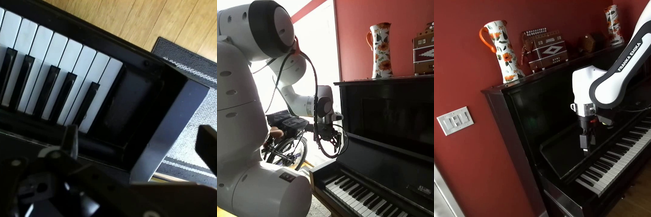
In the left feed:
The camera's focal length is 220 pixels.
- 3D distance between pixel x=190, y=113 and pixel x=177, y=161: 49.6 in.
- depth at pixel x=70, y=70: 13.9 in.
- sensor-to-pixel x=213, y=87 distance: 51.7 in.
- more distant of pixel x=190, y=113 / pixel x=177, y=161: Pixel x=177, y=161.
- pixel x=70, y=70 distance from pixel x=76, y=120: 3.7 in.
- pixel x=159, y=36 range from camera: 46.0 in.
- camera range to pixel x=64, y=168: 4.0 in.
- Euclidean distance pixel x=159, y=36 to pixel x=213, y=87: 17.6 in.
